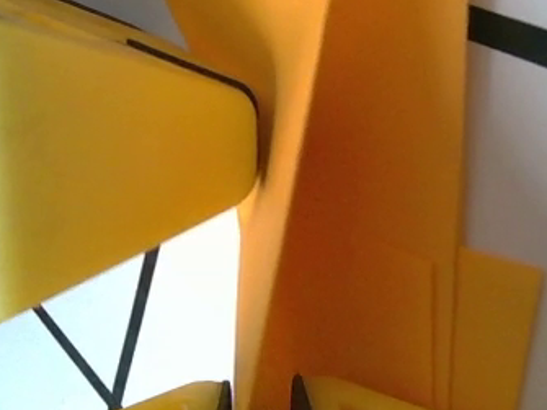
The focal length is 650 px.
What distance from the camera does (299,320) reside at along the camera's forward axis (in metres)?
0.096

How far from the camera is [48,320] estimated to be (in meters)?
0.163

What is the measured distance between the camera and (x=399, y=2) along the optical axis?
8.2cm

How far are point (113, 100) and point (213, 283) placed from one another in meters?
0.053

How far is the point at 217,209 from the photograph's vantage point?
8.6 cm

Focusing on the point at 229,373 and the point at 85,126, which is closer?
the point at 85,126

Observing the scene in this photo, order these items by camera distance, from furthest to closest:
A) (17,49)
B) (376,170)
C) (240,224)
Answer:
1. (240,224)
2. (376,170)
3. (17,49)

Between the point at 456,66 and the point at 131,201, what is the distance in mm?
43

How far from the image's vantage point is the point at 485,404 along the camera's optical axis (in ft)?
0.268

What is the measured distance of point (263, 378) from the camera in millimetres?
97

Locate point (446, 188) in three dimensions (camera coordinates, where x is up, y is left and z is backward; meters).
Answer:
(0.002, -0.022, -0.082)

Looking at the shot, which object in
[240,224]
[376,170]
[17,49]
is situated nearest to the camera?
[17,49]

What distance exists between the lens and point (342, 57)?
87 millimetres

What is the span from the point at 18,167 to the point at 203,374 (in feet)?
0.221

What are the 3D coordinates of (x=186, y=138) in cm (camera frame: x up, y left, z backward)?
(0.8, 1.1, -8.0)

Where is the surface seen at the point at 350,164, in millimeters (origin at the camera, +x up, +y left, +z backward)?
(6, -10, -89)

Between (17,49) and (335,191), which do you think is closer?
(17,49)

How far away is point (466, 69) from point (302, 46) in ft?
0.068

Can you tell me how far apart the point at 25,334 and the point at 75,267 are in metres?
0.113

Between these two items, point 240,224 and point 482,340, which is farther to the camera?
point 240,224

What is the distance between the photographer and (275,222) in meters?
0.087

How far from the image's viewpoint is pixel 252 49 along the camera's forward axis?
3.82 inches

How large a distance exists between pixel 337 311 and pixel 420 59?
0.037 meters
